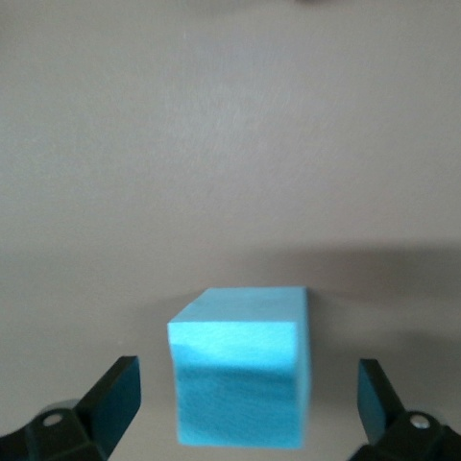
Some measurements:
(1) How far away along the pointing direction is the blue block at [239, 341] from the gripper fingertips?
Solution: 0.6 centimeters.
